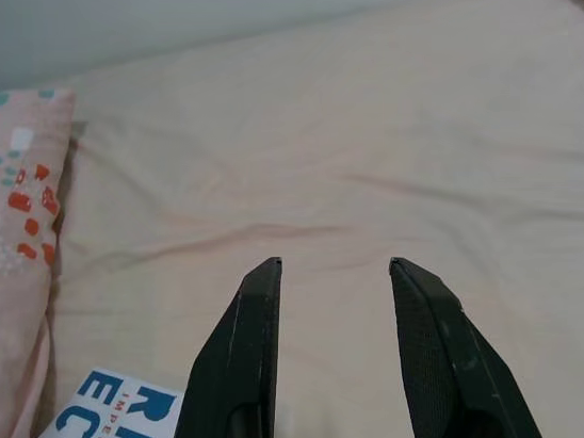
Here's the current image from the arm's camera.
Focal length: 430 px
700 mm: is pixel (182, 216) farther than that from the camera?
No.
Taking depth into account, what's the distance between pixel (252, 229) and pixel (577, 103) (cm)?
About 43.4 cm.
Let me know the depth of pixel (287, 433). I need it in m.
About 0.358 m.
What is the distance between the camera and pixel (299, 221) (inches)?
About 19.8 in.
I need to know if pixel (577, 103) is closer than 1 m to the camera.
Yes.
